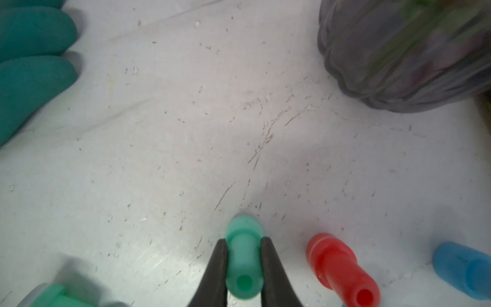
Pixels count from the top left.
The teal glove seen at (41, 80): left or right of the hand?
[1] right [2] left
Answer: 2
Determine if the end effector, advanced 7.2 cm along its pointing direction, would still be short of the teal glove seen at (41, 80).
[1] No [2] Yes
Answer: 1
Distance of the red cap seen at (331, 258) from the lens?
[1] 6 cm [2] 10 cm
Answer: 2
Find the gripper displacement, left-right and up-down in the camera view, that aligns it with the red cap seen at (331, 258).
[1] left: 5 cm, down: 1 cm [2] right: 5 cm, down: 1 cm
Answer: 2
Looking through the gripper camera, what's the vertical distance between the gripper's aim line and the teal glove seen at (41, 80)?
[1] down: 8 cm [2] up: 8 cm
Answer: 2
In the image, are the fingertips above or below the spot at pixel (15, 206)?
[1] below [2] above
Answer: 1
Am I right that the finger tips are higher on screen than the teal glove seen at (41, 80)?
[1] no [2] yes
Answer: 1
